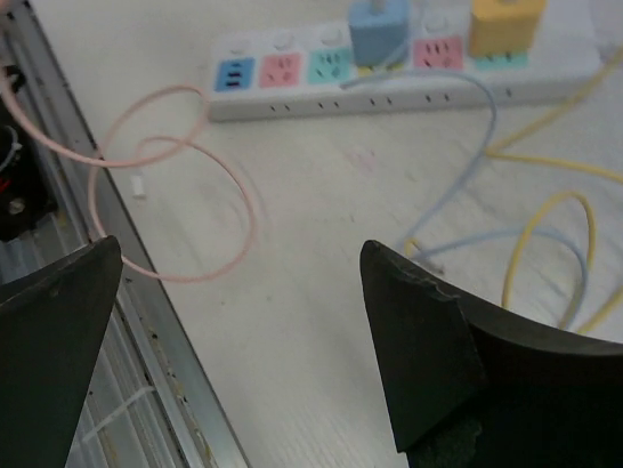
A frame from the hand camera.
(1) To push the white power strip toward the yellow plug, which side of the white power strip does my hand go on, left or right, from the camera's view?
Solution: left
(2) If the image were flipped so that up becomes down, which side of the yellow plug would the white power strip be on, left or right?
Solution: left
